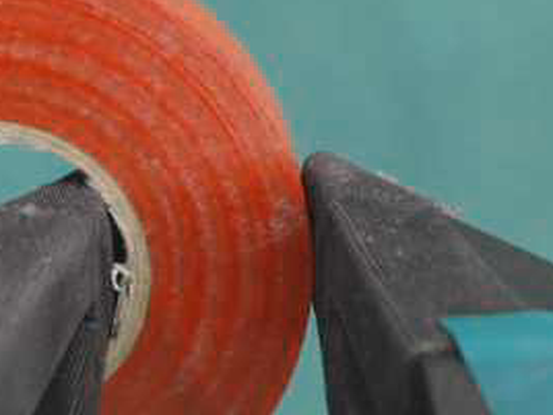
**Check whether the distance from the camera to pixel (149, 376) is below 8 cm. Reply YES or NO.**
NO

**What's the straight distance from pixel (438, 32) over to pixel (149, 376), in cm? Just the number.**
21.2

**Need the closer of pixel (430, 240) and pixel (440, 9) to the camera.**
pixel (430, 240)

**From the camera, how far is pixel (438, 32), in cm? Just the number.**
34.3

